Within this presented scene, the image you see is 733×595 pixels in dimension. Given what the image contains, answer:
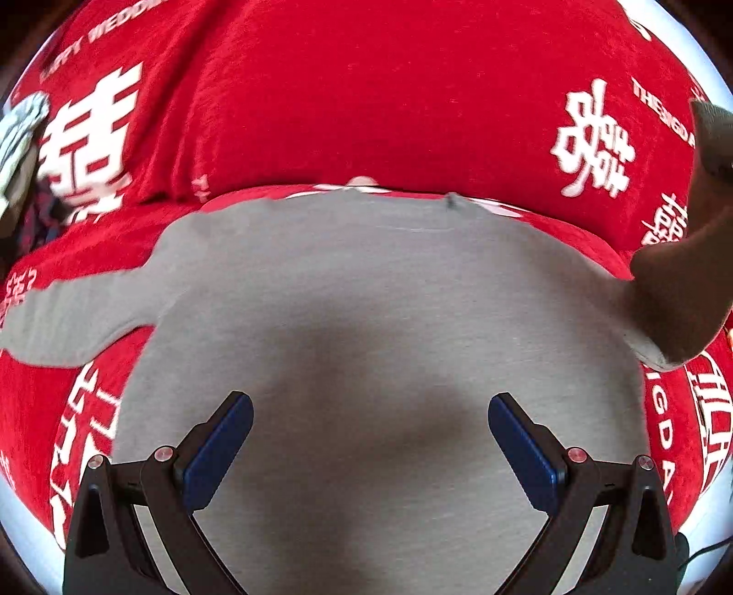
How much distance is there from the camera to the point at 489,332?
196 millimetres

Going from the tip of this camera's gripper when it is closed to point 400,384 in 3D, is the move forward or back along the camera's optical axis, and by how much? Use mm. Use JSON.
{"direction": "forward", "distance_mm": 37}

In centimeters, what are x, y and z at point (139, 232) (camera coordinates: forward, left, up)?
(29.3, 32.8, 11.4)

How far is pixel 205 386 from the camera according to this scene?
0.15 metres

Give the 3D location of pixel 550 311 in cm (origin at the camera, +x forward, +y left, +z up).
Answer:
(21.5, -16.2, 0.1)

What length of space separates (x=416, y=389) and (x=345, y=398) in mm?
44

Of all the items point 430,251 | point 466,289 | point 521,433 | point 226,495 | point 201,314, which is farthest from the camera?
point 430,251

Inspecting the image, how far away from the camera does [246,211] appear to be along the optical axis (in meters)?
0.28

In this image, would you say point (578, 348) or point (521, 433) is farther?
point (578, 348)

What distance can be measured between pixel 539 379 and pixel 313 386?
0.511ft

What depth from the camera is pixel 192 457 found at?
0.204 ft

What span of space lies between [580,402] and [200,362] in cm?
27.1

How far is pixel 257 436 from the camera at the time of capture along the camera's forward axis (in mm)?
140

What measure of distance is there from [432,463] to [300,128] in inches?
14.07

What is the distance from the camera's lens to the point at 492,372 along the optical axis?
17.5cm

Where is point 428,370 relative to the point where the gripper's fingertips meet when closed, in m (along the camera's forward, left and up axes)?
(0.044, -0.038, -0.002)

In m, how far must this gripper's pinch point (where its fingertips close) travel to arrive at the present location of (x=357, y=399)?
0.03

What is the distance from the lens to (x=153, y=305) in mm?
184

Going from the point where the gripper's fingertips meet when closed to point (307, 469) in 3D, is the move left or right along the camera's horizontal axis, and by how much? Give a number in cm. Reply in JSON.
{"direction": "left", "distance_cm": 3.3}

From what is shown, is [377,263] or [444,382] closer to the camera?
[444,382]

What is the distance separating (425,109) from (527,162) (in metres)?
0.15

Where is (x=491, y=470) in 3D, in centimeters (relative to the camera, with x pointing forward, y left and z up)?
(13.5, -7.2, -9.3)

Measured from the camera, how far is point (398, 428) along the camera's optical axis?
150 millimetres

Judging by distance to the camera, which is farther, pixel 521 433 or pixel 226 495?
pixel 226 495

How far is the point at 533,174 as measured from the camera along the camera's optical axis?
309 millimetres

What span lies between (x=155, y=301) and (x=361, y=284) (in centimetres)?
17.6

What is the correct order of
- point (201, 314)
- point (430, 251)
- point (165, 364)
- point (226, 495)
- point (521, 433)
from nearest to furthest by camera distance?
point (521, 433) → point (226, 495) → point (165, 364) → point (201, 314) → point (430, 251)
